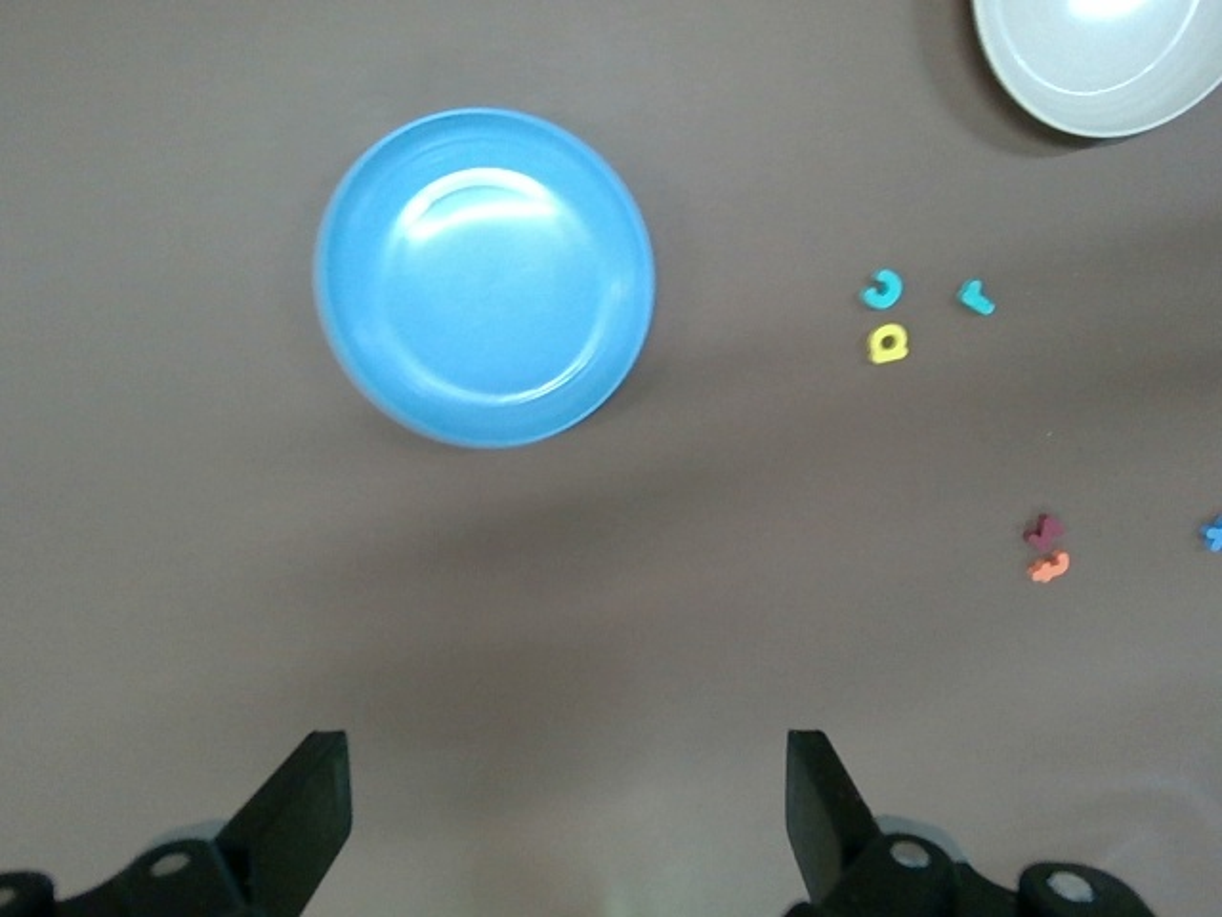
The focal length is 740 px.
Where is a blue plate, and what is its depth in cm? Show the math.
Location: (484, 277)
Endpoints: (314, 278), (655, 278)
Apparent span = 655 - 314 = 341 px
Physical span ≈ 20.3 cm
Depth = focal length · physical span / apparent span = 740 · 20.3 / 341 = 44.1 cm
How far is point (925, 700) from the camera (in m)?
0.593
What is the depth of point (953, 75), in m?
0.468
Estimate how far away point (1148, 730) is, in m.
0.631
